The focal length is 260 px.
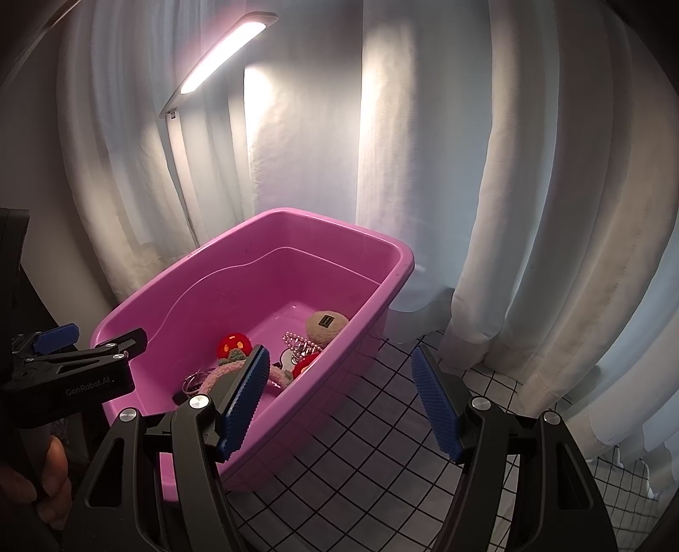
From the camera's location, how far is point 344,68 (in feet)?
0.899

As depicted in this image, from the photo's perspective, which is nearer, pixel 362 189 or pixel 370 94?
pixel 370 94

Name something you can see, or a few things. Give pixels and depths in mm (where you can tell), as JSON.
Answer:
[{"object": "headband", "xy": [211, 378]}, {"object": "pink tub", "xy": [399, 272], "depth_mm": 261}]

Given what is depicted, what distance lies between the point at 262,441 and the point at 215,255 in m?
0.271

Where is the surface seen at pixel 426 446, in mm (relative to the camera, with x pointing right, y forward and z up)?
(113, 287, -208)

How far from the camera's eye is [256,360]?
102mm

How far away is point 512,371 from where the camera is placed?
0.350 metres

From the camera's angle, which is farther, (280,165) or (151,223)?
(151,223)

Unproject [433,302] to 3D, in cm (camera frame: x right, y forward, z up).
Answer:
(15.1, 41.1, -2.2)

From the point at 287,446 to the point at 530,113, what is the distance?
41.2 centimetres

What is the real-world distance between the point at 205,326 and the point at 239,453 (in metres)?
0.265

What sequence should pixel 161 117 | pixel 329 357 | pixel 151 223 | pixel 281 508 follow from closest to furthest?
pixel 329 357, pixel 281 508, pixel 161 117, pixel 151 223

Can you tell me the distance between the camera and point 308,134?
35.1cm

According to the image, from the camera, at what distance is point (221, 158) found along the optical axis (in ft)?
1.640

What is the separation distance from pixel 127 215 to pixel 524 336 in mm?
811

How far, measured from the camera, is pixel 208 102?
39.4 centimetres

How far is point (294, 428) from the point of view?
0.707 feet

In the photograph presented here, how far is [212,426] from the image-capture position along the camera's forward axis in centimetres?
6.6
